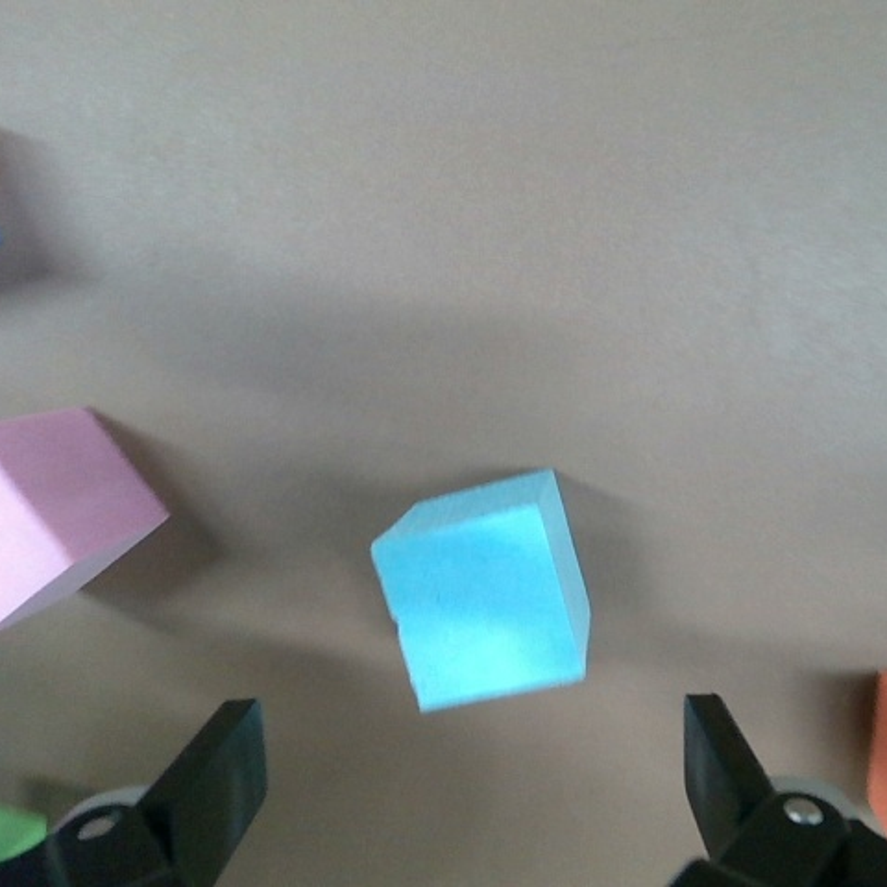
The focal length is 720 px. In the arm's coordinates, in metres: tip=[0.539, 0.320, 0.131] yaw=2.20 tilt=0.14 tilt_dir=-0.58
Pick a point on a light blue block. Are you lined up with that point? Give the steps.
Light blue block: at (479, 573)
Spot straight below the gripper: (516, 597)
Offset right in the image ≈ -0.012 m
Offset up in the image ≈ 0.007 m
Image right, in the arm's axes = (cos(yaw), sin(yaw)) = (cos(2.20), sin(2.20)) = (-0.589, 0.808)
Image up, in the arm's axes = (-sin(yaw), cos(yaw)) = (-0.808, -0.589)
Move = offset right × image right + offset up × image up = -0.012 × (-0.589, 0.808) + 0.007 × (-0.808, -0.589) = (0.001, -0.014) m
Goal = tip + move = (0.539, 0.320) + (0.001, -0.014) = (0.540, 0.306) m
Distance to move = √(0.001² + (-0.014)²) = 0.014 m
Lined up (within 0.02 m)? 0.014 < 0.02, so yes
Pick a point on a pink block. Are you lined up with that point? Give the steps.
Pink block: at (36, 499)
Spot straight below the gripper: (516, 597)
Offset right in the image ≈ -0.178 m
Offset up in the image ≈ 0.026 m
Image right, in the arm's axes = (cos(yaw), sin(yaw)) = (cos(2.20), sin(2.20)) = (-0.589, 0.808)
Image up, in the arm's axes = (-sin(yaw), cos(yaw)) = (-0.808, -0.589)
Move = offset right × image right + offset up × image up = -0.178 × (-0.589, 0.808) + 0.026 × (-0.808, -0.589) = (0.084, -0.159) m
Goal = tip + move = (0.539, 0.320) + (0.084, -0.159) = (0.623, 0.161) m
Distance to move = √(0.084² + (-0.159)²) = 0.180 m
Lined up (within 0.02 m)? 0.180 ≥ 0.02, so no
